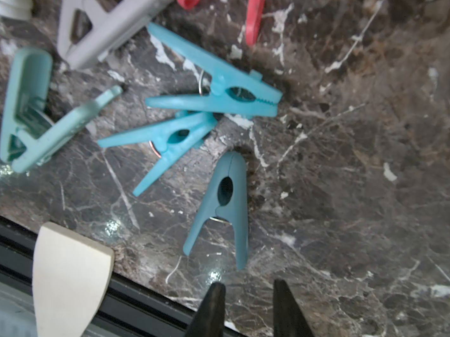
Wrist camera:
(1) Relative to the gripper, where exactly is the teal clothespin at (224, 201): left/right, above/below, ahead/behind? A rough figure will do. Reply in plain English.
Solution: That's 0 inches to the left, 1 inch up and 1 inch forward.
